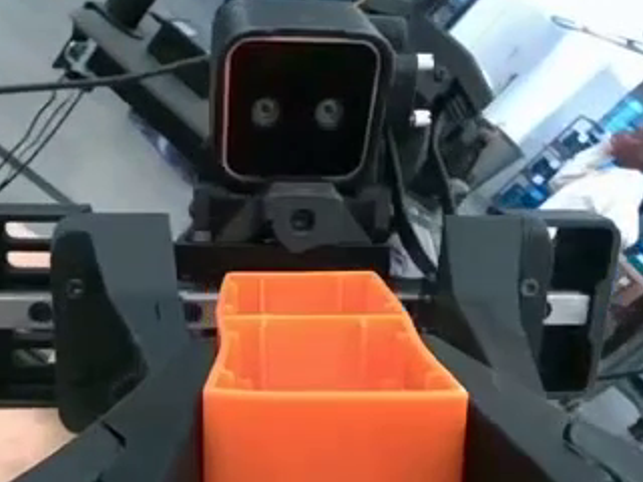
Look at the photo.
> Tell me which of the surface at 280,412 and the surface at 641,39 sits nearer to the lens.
Closer: the surface at 280,412
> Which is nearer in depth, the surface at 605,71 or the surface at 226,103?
The surface at 226,103 is closer to the camera.
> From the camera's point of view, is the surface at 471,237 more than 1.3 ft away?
No
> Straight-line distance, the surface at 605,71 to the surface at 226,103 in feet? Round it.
Just about 17 ft.
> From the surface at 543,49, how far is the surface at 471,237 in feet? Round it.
About 17 ft, straight-line.
